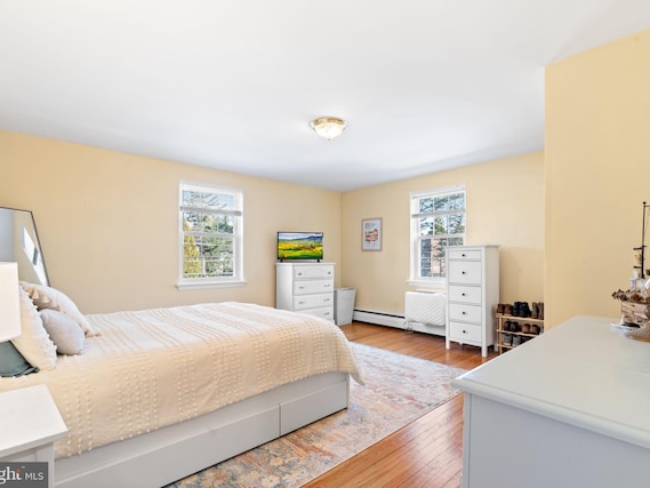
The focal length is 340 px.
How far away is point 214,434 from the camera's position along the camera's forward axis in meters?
1.96

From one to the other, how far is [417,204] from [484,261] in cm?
162

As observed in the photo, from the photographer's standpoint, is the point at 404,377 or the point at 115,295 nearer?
the point at 404,377

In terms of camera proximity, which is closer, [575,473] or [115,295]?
[575,473]

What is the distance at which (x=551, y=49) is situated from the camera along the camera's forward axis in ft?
6.48

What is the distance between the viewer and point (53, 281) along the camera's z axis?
11.8ft

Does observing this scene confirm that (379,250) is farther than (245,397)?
Yes

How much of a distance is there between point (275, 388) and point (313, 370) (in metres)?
0.29

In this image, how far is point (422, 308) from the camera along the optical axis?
15.8ft

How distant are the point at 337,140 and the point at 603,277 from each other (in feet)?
8.39

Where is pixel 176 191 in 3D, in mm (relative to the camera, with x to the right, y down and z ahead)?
(-1885, -668, 4420)

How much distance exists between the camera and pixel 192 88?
8.23ft

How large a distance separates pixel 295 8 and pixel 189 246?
3539mm

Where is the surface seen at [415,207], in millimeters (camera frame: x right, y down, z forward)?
(1408, -568, 5297)

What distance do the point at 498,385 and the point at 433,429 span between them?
1789 millimetres

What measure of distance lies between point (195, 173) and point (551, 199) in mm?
4043

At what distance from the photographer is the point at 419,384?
10.2 feet

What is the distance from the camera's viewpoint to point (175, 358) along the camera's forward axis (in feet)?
6.07

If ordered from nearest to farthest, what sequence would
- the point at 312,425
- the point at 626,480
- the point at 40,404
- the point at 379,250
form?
the point at 626,480
the point at 40,404
the point at 312,425
the point at 379,250

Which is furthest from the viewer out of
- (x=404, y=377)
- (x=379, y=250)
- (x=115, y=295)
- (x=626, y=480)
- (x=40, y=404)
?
(x=379, y=250)

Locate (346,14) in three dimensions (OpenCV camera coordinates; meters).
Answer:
(0.11, -1.16, 1.73)

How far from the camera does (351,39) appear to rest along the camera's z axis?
1927mm

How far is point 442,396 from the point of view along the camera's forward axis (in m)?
2.83
